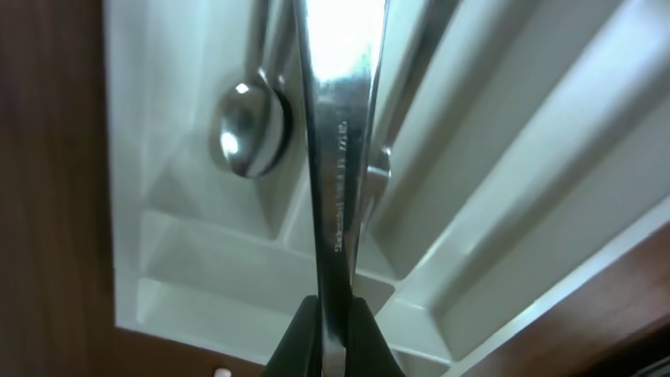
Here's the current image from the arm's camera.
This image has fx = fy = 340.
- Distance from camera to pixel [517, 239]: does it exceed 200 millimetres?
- Yes
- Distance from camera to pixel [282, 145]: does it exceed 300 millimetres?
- No
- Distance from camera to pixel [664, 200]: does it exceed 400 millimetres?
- No
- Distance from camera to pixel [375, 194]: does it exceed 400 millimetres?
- No
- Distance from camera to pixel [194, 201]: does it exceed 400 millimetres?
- No
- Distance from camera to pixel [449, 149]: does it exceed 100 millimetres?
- Yes
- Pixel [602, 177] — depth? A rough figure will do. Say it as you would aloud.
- Two hundred thirty millimetres
